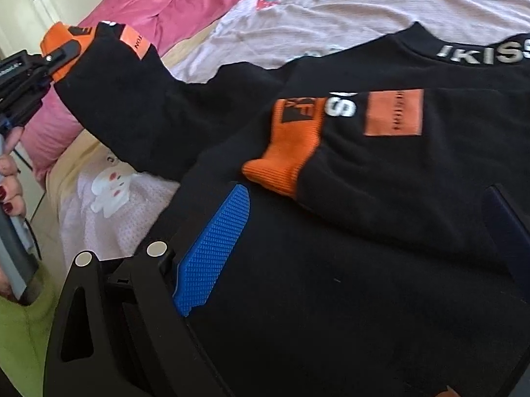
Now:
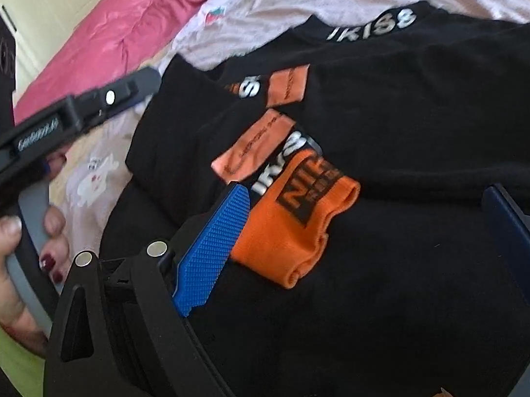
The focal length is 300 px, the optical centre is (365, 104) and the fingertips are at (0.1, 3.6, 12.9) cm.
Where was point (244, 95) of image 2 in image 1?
[334, 114]
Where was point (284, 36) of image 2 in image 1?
[379, 42]
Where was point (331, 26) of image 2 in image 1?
[441, 41]
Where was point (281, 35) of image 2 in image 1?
[375, 40]
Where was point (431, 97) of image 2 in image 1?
out of view
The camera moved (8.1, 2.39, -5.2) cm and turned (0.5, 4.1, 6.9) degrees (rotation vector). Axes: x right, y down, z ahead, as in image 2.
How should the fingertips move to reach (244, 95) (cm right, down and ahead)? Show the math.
In image 1: (334, 114)
Lens distortion: too large to triangulate
Depth by eye ≈ 27.9 cm
Right of the camera ≈ -11.9 cm
Down from the camera ≈ -1.0 cm
From the fingertips = (right, down, depth) − fingertips = (-11.9, -1.0, 27.9) − (0.1, 3.6, 12.9) = (-12.0, -4.6, 15.0) cm
Between the fingers? no
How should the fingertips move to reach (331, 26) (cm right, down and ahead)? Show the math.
In image 1: (441, 41)
Lens distortion: small
Corrected for the turn = (441, 41) rotated by (-0.5, -4.1, -6.9) degrees = (411, 37)
Parallax in x = 411 − 331 = 80 px
Pixels from centre = 411 − 365 = 46 px
Depth = (focal length × move right − pixels from centre × move ahead) / parallax = (300 × 8.1 − 46 × (-5.2)) / 80 = (2430 − (-239.2)) / 80 = 2669.2 / 80 = 33.4 cm
Right of the camera ≈ -3.8 cm
Down from the camera ≈ -9.0 cm
From the fingertips = (right, down, depth) − fingertips = (-3.8, -9.0, 33.4) − (0.1, 3.6, 12.9) = (-3.9, -12.6, 20.5) cm
Between the fingers? no
